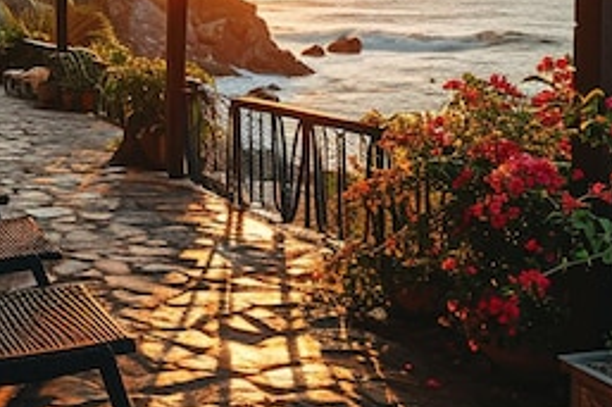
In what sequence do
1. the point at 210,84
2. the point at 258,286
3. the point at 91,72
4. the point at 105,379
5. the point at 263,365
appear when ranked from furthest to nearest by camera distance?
the point at 91,72
the point at 210,84
the point at 258,286
the point at 263,365
the point at 105,379

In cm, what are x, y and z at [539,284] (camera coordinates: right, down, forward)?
(67, 23, 330)

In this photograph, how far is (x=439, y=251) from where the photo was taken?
13.1ft

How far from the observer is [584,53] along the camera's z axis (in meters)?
3.44

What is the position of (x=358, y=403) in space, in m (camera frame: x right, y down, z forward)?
(0.16, 0.65, 3.61)

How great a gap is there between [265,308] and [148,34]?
104ft

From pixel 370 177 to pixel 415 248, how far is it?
374 mm

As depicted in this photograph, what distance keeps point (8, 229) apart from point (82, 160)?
4022mm

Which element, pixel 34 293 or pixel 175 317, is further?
pixel 175 317

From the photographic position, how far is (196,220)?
20.6 ft

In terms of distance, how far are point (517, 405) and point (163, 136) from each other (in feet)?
15.6

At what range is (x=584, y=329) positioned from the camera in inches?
136

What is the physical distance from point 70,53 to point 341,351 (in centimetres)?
858

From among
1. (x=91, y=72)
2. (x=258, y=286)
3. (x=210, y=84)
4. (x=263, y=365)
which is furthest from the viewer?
(x=91, y=72)

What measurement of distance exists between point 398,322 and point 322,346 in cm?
41

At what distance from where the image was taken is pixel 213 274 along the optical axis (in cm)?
509

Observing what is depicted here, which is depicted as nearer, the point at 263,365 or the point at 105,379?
the point at 105,379

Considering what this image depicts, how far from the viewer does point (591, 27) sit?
3378 millimetres

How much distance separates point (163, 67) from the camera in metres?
8.78

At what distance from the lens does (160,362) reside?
387cm

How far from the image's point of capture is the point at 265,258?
5458 mm

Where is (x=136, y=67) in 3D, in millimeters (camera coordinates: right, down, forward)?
(-1447, -1167, 9093)

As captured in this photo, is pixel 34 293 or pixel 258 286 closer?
pixel 34 293
